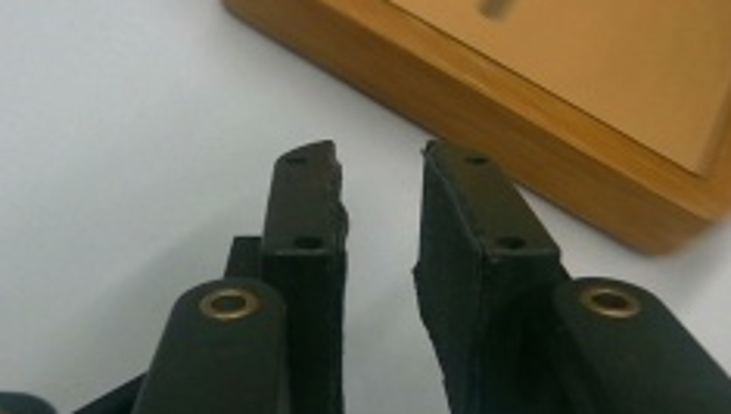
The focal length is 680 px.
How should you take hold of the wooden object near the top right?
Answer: Grip it firmly by its raised edge.
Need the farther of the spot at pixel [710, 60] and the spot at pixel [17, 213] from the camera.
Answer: The spot at pixel [710, 60]
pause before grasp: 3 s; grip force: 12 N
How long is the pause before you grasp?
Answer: 3 seconds
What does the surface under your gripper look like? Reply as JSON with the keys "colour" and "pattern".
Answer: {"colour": "white", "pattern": "plain"}
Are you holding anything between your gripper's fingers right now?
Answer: No, the gap between the fingers is empty.
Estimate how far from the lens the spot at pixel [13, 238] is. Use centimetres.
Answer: 13.2 cm
